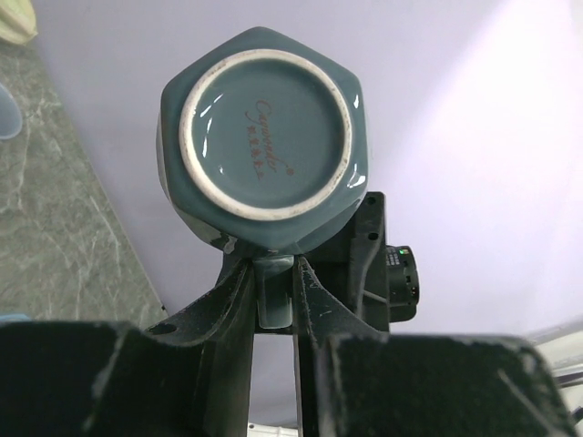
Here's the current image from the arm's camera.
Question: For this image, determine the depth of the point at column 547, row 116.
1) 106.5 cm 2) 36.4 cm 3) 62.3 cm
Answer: 3) 62.3 cm

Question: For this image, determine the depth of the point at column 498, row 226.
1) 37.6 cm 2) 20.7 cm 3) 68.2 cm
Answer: 3) 68.2 cm

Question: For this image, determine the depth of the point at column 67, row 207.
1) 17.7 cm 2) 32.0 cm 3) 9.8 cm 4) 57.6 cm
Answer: 4) 57.6 cm

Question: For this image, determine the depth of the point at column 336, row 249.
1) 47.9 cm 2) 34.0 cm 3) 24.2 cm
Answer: 3) 24.2 cm

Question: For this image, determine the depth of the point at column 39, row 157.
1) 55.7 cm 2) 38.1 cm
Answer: 1) 55.7 cm

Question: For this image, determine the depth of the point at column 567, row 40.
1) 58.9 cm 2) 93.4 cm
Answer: 1) 58.9 cm

